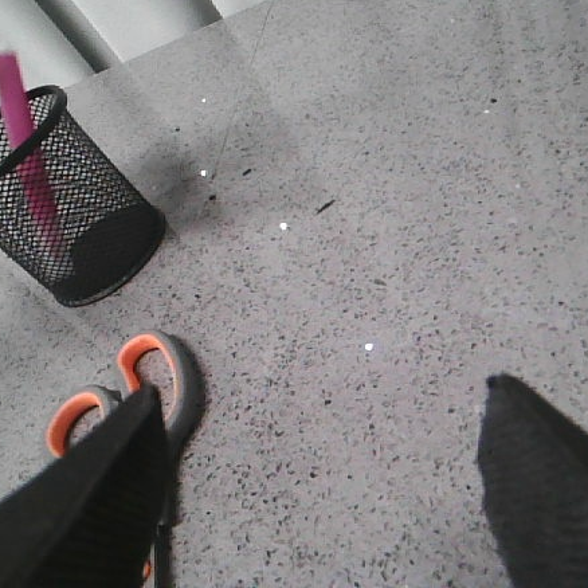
How far are the tips of the gripper jaws from the pen seen at x=18, y=125?
=> 29.8cm from the fingertips.
What distance is the scissors seen at x=168, y=379 from the robot's fingertips?
=> About 20.9cm straight-line.
Please report the left/right offset of the bin seen at x=95, y=231 from the gripper.
=> Looks like 12.8cm left.
Would the bin seen at x=95, y=231 remain out ahead of the end effector after it moves 30cm forward?
=> no
